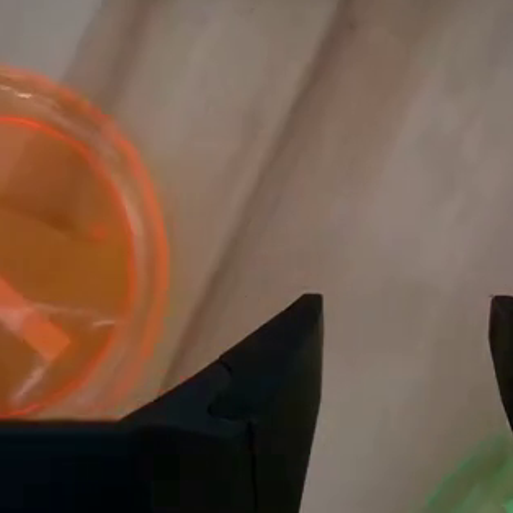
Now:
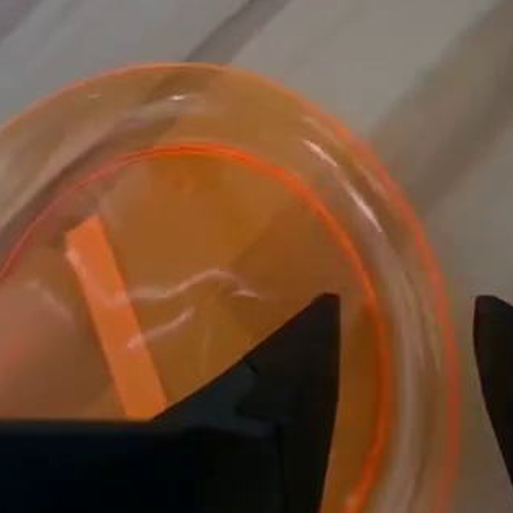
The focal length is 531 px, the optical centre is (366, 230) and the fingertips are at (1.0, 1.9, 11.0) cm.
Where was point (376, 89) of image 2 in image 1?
[59, 48]
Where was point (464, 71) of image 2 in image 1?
[106, 24]
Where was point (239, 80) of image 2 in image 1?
out of view
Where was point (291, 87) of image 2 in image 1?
[4, 59]
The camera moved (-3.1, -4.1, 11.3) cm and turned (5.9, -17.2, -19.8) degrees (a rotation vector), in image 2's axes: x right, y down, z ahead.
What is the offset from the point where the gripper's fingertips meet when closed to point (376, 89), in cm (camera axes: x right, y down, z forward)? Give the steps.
In image 1: (59, 48)
Lens distortion: too large to triangulate
Estimated depth ≈ 12.6 cm
Right of the camera = (x − centre x) × depth / focal length = (376 − 366) × 12.6 / 531 = 0.2 cm
Down from the camera = (y − centre y) × depth / focal length = (89 − 230) × 12.6 / 531 = -3.3 cm
Offset = (right, down, depth) − fingertips = (0.2, -3.3, 12.6) − (1.0, 1.9, 11.0) = (-0.8, -5.2, 1.6) cm
Between the fingers? no
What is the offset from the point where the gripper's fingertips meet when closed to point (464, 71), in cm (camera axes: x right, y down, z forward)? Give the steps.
In image 1: (106, 24)
Lens distortion: small
With the camera's turn undone = (106, 24) rotated by (-5.9, 17.2, 19.8) degrees = (351, 55)
Disparity in x = 351 − 464 = -113 px
Pixels from centre = 351 − 366 = -15 px
Depth = (focal length × move right − pixels from centre × move ahead) / disparity = (531 × (-3.1) − (-15) × 11.3) / (-113) = (-1646.1 − (-169.5)) / (-113) = -1476.6 / (-113) = 13.1 cm
Right of the camera = (x − centre x) × depth / focal length = (464 − 366) × 13.1 / 531 = 2.4 cm
Down from the camera = (y − centre y) × depth / focal length = (71 − 230) × 13.1 / 531 = -3.9 cm
Offset = (right, down, depth) − fingertips = (2.4, -3.9, 13.1) − (1.0, 1.9, 11.0) = (1.4, -5.8, 2.1) cm
Between the fingers? no
